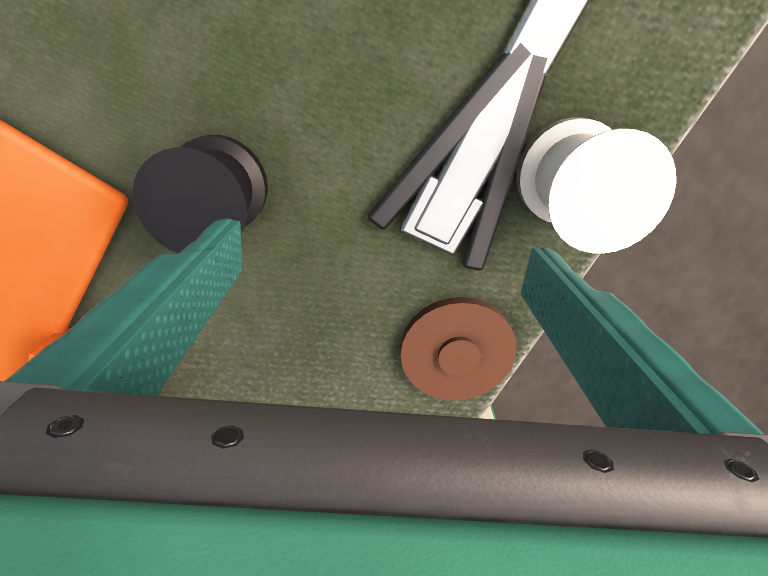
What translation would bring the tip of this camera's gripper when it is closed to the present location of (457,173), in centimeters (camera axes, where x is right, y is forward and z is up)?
(5.2, 12.5, 7.0)

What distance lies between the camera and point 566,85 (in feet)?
1.042

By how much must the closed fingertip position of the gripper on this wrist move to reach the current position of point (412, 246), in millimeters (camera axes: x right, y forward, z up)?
(22, 159, 20)

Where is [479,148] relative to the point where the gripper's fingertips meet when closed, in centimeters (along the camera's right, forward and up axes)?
(6.7, 11.8, 8.6)

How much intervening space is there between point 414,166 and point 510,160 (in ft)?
0.226

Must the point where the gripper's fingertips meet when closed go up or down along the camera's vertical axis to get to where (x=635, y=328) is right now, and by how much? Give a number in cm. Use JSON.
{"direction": "down", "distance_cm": 2.6}

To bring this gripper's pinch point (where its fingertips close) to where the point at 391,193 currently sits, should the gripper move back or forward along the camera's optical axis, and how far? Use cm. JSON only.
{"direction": "forward", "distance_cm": 13.1}

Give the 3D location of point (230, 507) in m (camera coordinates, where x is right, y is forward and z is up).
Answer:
(-0.020, 0.061, -0.029)

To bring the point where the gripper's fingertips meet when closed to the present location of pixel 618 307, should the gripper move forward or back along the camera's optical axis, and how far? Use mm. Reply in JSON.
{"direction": "back", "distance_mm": 54}

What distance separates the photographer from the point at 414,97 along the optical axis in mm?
320

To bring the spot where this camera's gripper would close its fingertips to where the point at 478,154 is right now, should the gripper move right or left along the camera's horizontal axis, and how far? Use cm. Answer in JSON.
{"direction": "right", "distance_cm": 6.7}

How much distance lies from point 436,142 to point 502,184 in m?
0.058

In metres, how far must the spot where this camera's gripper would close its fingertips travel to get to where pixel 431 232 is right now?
0.151

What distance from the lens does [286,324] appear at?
39.6cm

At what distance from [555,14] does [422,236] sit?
0.168 metres

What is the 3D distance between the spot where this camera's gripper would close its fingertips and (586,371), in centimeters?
9.6

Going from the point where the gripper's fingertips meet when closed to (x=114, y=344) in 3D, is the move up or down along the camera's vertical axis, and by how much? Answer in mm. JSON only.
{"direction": "down", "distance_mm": 27}

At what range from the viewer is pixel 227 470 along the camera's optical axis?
6.5 centimetres

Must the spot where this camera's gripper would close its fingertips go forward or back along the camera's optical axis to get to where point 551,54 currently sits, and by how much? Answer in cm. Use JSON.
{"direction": "forward", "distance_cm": 9.3}

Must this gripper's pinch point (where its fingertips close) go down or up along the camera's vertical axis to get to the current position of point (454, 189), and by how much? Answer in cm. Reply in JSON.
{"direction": "up", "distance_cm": 5.9}
